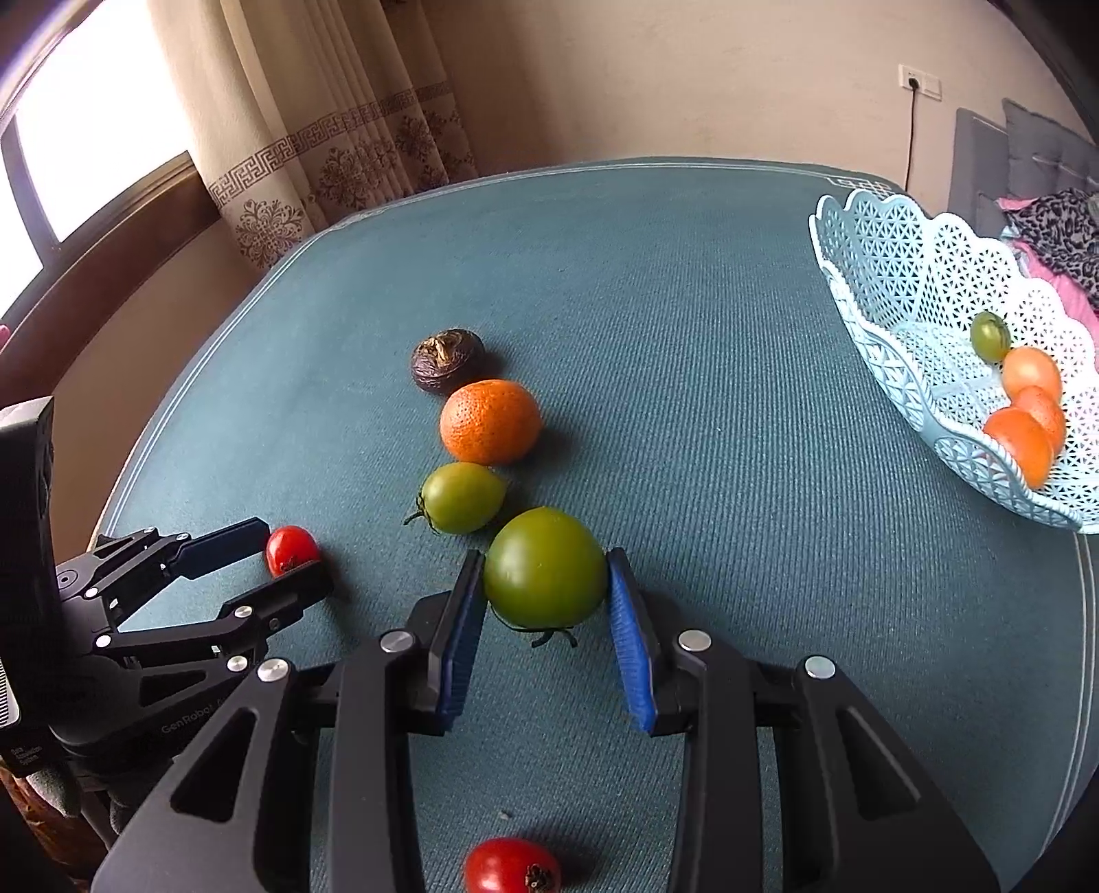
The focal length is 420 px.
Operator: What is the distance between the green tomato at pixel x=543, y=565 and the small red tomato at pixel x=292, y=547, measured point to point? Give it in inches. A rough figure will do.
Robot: 5in.
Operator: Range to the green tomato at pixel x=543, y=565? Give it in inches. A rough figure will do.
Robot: 4in.
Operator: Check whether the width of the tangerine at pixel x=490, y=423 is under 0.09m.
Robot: Yep.
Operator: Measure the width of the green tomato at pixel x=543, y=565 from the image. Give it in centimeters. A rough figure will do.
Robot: 3cm.
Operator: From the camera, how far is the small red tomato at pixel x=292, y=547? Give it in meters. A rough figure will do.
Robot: 0.15m.
